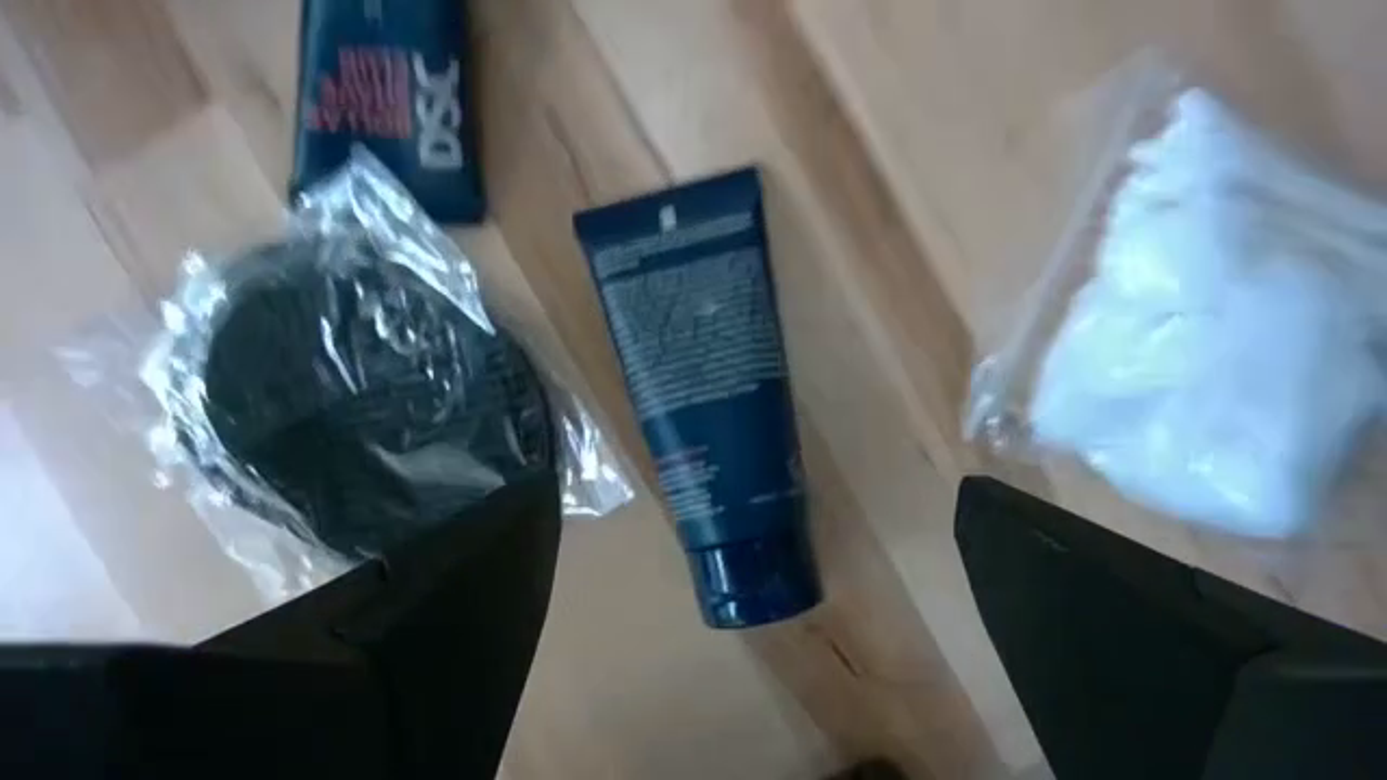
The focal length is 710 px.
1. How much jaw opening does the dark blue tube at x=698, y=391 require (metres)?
0.035 metres
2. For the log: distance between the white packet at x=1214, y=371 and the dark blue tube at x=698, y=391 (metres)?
0.113 metres
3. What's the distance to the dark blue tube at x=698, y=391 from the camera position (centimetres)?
15.4 centimetres
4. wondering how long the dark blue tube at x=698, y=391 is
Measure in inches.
4.0 inches
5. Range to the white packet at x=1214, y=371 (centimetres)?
15.2 centimetres
